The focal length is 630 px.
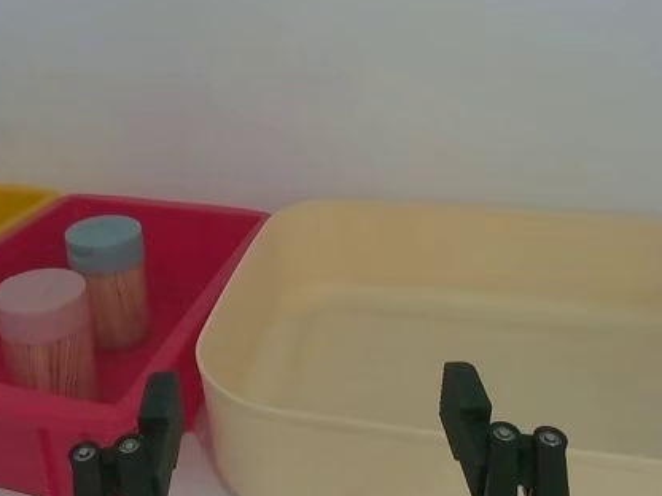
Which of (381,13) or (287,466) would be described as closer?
(287,466)

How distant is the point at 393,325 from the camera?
0.46 meters

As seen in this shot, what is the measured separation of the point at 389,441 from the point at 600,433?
0.18 m

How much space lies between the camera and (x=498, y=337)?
17.90 inches

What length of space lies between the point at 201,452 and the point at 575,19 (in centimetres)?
38.4

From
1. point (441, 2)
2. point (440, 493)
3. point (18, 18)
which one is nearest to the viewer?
point (440, 493)

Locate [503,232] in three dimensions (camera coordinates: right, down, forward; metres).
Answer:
(0.126, -0.011, 0.474)

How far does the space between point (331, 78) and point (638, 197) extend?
0.829 ft

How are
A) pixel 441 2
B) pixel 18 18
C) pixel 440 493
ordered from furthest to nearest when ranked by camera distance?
pixel 18 18, pixel 441 2, pixel 440 493

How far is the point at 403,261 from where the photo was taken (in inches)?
19.25

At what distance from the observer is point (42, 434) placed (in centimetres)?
27.6

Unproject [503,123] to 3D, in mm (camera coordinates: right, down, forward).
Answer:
(131, -95, 489)

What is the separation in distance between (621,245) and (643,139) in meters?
0.08

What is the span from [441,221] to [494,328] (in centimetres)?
8.6

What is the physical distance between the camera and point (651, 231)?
1.511ft

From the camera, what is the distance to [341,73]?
49.0cm

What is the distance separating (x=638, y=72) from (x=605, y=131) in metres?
0.05

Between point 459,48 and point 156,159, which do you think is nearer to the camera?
point 459,48

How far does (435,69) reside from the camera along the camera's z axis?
0.48 metres

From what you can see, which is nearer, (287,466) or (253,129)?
(287,466)

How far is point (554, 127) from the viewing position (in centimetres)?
48.5

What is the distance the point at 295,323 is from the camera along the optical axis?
461mm

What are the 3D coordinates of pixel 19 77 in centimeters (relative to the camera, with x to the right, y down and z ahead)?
(-27.3, -15.1, 52.9)
